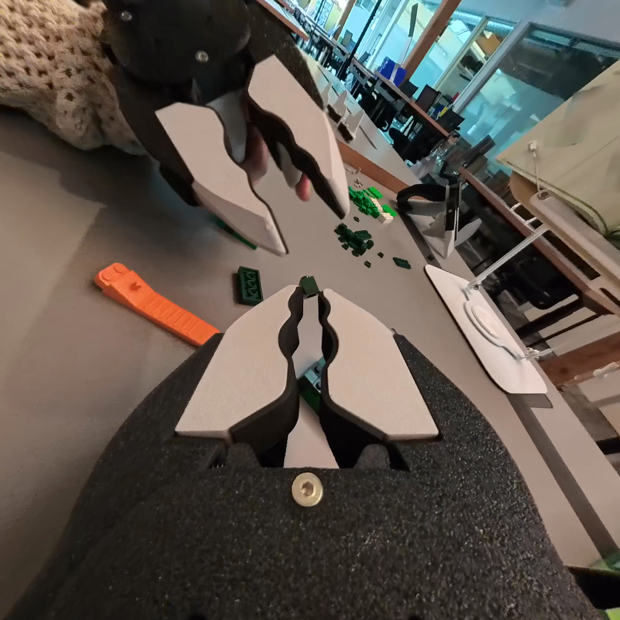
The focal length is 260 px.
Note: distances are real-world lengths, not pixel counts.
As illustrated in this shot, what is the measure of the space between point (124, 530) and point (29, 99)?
26.2cm

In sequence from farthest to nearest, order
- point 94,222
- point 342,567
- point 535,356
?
point 535,356 > point 94,222 > point 342,567

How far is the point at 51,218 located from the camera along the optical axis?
0.511 feet

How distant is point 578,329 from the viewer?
2753mm

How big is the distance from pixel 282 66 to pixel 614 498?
54.6cm

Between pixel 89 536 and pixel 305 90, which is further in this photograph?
pixel 305 90

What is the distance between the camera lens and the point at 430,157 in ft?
9.970

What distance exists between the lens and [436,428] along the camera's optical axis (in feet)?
0.212

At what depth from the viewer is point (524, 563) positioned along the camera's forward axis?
43mm

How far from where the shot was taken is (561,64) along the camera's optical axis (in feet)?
11.720

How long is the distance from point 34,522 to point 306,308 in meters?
0.183

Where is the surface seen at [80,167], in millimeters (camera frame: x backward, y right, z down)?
(-189, -167, -103)

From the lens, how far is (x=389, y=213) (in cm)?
50.6

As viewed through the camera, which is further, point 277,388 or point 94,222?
point 94,222

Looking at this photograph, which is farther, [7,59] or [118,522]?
[7,59]

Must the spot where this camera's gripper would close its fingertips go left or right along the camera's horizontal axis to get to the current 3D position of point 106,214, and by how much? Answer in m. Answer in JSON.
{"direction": "left", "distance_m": 0.139}

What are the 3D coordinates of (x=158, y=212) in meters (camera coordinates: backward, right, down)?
(-0.203, -0.118, -0.076)

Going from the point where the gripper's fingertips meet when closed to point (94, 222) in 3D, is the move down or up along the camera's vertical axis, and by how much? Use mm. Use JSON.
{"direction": "up", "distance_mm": 47}

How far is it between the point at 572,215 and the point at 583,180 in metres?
0.042

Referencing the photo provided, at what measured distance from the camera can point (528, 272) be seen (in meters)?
1.443

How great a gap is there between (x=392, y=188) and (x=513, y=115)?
17.229 ft

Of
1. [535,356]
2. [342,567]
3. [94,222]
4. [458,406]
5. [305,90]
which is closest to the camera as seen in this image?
[342,567]

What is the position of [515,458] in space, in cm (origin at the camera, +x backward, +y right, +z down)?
(-25.7, 20.3, 14.6)

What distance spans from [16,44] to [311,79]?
0.169m

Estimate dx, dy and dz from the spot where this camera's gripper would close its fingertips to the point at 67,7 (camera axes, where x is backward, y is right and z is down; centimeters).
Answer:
(-0.7, -14.1, -16.6)

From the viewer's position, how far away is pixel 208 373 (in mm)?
78

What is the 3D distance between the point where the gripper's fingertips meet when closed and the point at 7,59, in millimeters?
219
